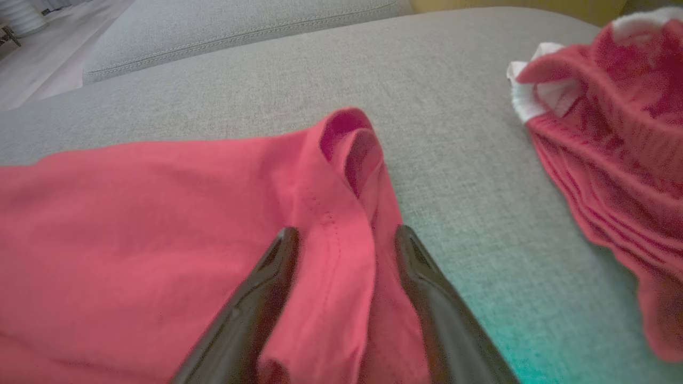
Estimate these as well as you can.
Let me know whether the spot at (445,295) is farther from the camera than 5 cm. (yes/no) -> Yes
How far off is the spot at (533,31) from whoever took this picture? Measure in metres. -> Approximately 0.205 m
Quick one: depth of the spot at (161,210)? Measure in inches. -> Approximately 3.8 in
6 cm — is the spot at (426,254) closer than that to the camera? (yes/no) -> No
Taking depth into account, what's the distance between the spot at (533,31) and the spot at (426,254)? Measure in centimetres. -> Approximately 23.6 cm
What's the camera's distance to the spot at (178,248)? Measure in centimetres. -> Approximately 9.3 cm
